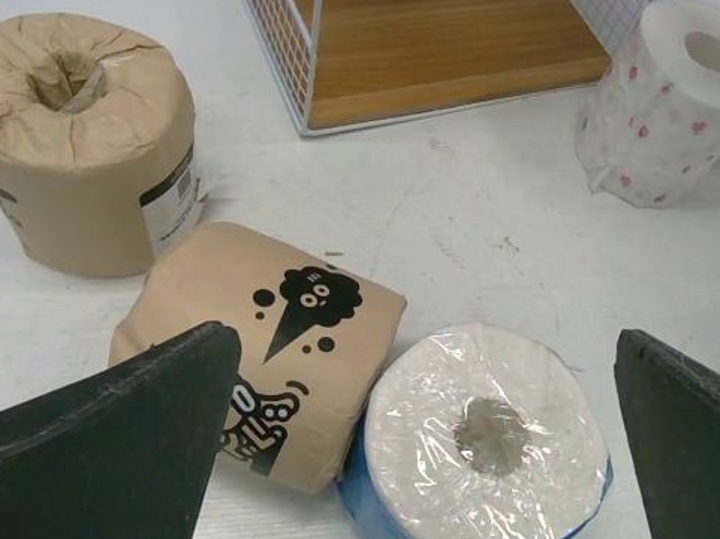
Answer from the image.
[request] If the tan-wrapped paper towel roll seen at [68, 90] were shoved straight toward the tan paper towel roll seen at [315, 318], which way would it slide in the camera's view, left or right?
[reply] Right.
[request] Would the tan-wrapped paper towel roll seen at [68, 90] have to move leftward in the image to sit directly above or below the tan paper towel roll seen at [315, 318]?
[reply] No.
[request] For a loop over y counting up from 0 in top-left-origin pixel coordinates, which is reached first, the tan-wrapped paper towel roll seen at [68, 90] or the tan paper towel roll seen at [315, 318]?
[reply] The tan-wrapped paper towel roll.
[request] Looking from the bottom of the picture upward, is the tan paper towel roll seen at [315, 318] seen earlier than the tan-wrapped paper towel roll seen at [68, 90]?
[reply] Yes.
